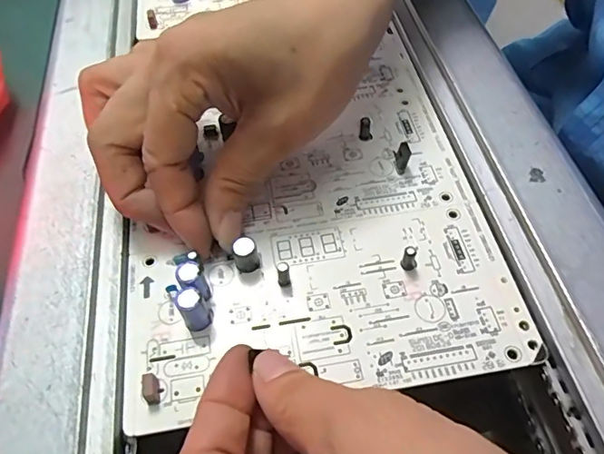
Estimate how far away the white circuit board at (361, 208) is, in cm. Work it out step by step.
Edges: (123, 419), (543, 342)
Actual size ≈ 19.6 cm
Size in the image = sqrt((543 - 123)^2 + (419 - 342)^2) = 427 px
Focal length ≈ 500 px
Depth = focal length * actual size / size in the image = 500 * 19.6 / 427 = 23.0 cm
